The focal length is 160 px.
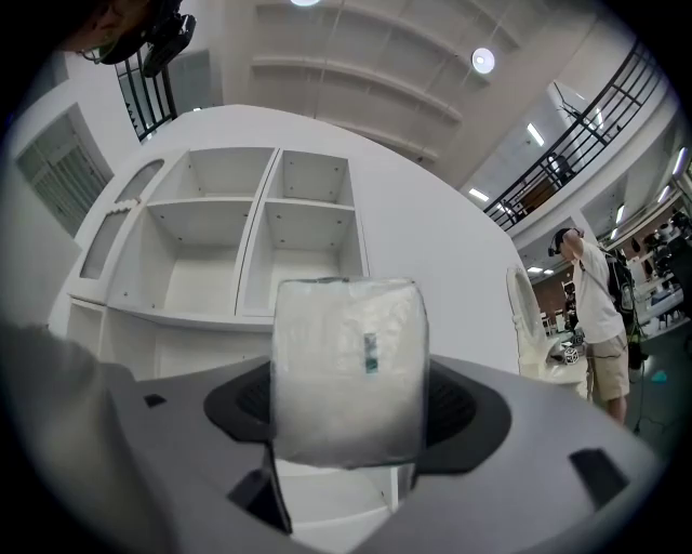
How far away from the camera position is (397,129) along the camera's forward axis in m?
3.617

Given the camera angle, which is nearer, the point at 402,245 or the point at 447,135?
the point at 402,245

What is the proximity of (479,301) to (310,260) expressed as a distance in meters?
0.966

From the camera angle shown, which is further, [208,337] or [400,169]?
[400,169]

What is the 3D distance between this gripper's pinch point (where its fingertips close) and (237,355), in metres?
0.513

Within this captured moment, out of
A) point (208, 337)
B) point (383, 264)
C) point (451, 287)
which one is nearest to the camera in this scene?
point (208, 337)

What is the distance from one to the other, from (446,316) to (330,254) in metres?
0.601

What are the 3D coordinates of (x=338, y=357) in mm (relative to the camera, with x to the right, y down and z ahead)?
(-4, 34, 63)

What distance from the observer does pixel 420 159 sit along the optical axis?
441.3 cm

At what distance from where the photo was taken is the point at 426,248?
83.4 cm

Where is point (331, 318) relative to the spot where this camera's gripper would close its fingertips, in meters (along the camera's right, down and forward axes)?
(-0.001, -0.034, -0.037)

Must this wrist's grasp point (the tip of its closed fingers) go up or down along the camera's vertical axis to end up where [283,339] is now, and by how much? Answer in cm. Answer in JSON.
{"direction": "up", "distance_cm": 2.5}

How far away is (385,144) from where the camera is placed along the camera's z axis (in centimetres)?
398.7

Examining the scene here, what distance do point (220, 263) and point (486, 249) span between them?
170.5 centimetres

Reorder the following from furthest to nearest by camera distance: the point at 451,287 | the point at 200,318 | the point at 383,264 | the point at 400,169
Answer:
the point at 400,169, the point at 451,287, the point at 383,264, the point at 200,318

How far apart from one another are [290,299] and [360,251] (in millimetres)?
344

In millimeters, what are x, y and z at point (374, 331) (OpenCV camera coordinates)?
(11, 24, 67)

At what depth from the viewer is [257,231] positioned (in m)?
0.358

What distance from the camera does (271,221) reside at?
46.0 centimetres

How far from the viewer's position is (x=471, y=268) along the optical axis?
2.979ft

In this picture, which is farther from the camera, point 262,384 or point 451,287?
point 451,287

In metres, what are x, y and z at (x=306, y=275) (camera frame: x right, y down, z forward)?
(-0.160, 0.000, 0.597)

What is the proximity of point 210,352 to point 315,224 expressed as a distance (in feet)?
1.770

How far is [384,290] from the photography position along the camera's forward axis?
0.242 ft

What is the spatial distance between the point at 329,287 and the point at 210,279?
645mm

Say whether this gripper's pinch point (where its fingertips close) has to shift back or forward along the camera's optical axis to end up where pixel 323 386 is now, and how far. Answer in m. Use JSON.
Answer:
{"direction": "back", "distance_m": 0.047}

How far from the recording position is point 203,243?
0.505 metres
